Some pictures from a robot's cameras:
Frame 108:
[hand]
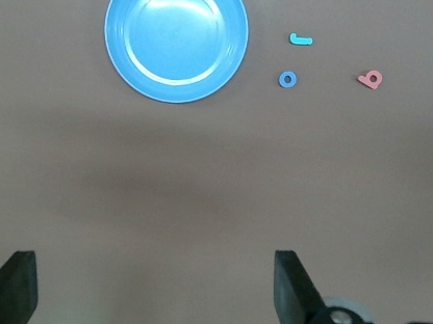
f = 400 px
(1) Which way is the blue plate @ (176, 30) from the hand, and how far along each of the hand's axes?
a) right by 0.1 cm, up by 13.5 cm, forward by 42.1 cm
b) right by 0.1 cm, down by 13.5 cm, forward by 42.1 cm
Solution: a
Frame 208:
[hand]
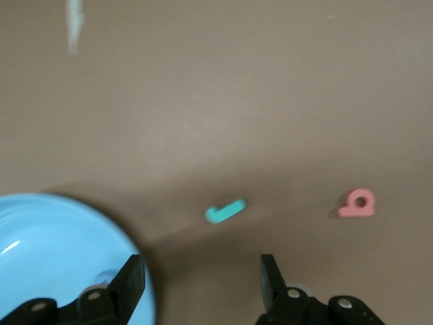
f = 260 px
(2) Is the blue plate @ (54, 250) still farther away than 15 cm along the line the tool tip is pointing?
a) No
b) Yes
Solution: a
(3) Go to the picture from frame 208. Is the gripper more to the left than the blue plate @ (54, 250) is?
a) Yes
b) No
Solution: b
